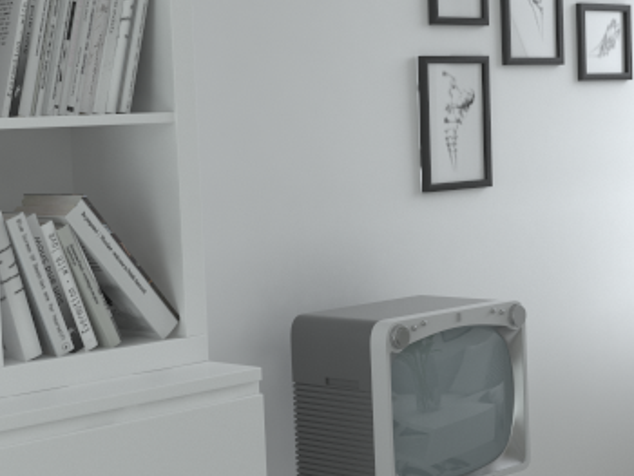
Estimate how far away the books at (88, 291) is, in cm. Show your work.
Edge pixels: (65, 224), (113, 347)
True size ≈ 21.9 cm
Apparent size = √((113 - 65)² + (347 - 224)²) = 132 px
Focal length ≈ 1610 px
Distance = focal length · true size / apparent size = 1610 · 21.9 / 132 = 267.1 cm
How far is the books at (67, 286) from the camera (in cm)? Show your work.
Edge pixels: (43, 221), (88, 350)
True size ≈ 22.5 cm
Apparent size = √((88 - 43)² + (350 - 221)²) = 137 px
Distance = focal length · true size / apparent size = 1610 · 22.5 / 137 = 264.4 cm
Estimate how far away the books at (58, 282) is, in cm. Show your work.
Edge pixels: (35, 215), (84, 349)
True size ≈ 23.2 cm
Apparent size = √((84 - 35)² + (349 - 215)²) = 143 px
Distance = focal length · true size / apparent size = 1610 · 23.2 / 143 = 261.2 cm
